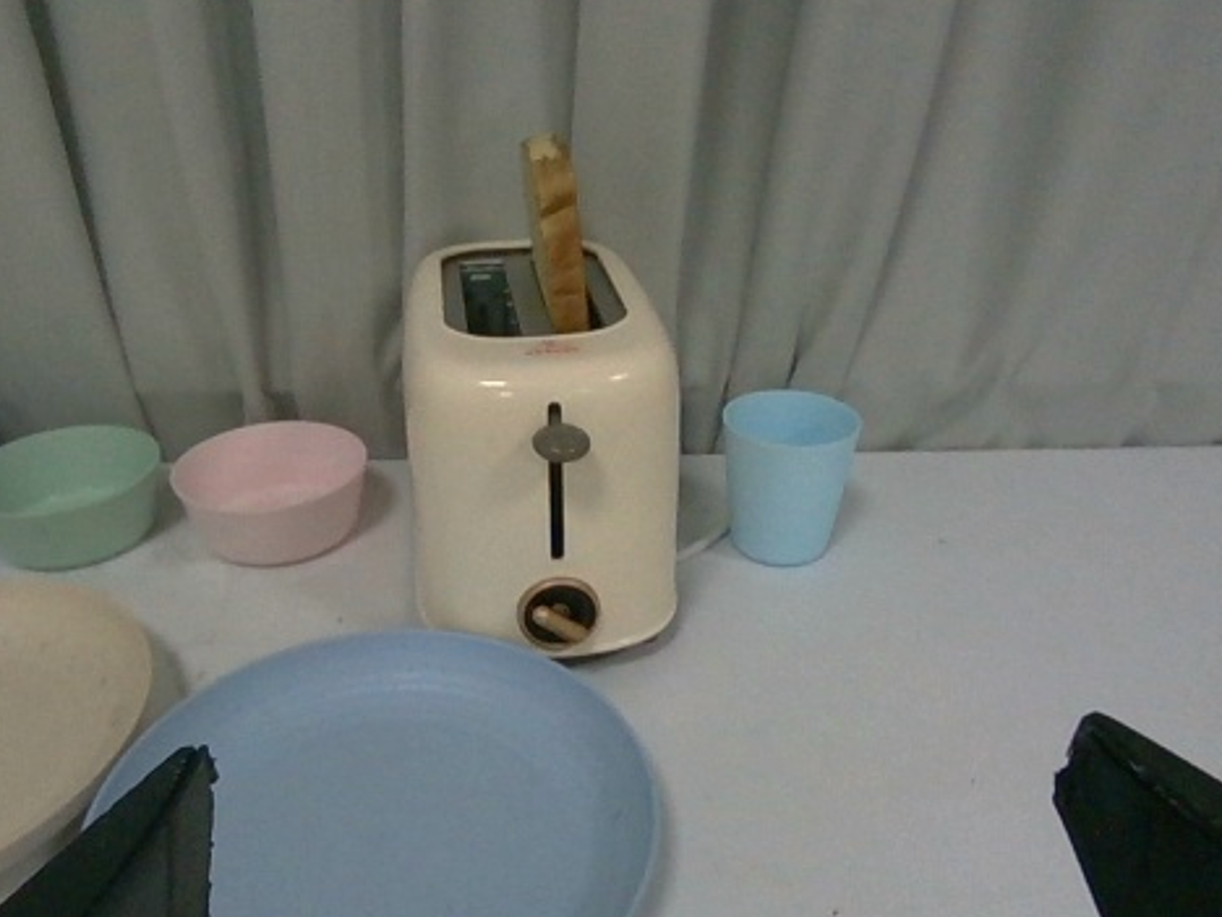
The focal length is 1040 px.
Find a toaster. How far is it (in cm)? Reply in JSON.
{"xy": [541, 429], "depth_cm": 44.5}
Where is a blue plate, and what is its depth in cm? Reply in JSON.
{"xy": [437, 808], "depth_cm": 43.8}
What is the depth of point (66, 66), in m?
0.575
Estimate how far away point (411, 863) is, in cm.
41.2
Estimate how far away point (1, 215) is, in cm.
61.1
